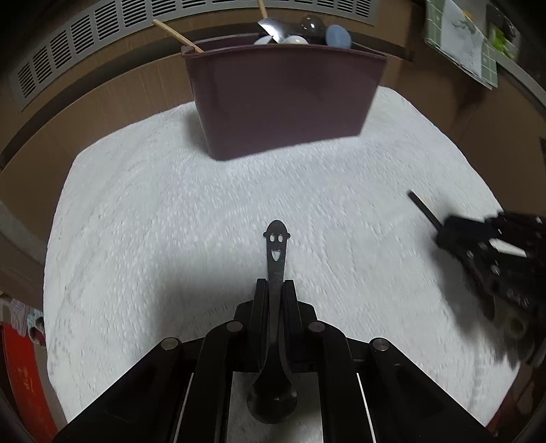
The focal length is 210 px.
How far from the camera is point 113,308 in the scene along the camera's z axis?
0.112 meters

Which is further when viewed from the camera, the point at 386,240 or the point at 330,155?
the point at 330,155

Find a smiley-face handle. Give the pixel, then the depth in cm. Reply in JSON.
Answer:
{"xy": [275, 252], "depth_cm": 14.0}

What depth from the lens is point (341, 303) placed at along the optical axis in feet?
0.405

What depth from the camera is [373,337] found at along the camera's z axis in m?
0.111

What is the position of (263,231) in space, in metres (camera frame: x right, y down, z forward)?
(-0.007, 0.001, 0.148)

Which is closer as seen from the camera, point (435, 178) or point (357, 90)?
point (357, 90)

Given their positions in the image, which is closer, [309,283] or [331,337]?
[331,337]

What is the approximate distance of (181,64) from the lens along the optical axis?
198 mm

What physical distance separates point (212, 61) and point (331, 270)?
16.1 centimetres

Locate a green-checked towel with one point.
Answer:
(460, 37)

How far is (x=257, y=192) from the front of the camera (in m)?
0.166

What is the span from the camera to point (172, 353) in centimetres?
6.0

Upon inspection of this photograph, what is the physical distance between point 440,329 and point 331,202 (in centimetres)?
13.8

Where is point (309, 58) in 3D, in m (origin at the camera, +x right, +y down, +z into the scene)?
(0.027, -0.129, 0.116)

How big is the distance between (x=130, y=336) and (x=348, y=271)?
0.157 m

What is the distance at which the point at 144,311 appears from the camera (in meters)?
0.114

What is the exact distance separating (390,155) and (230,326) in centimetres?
23.1

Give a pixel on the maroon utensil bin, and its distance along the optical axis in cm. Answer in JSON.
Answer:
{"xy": [283, 98], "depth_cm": 14.6}

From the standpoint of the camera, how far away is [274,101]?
145mm
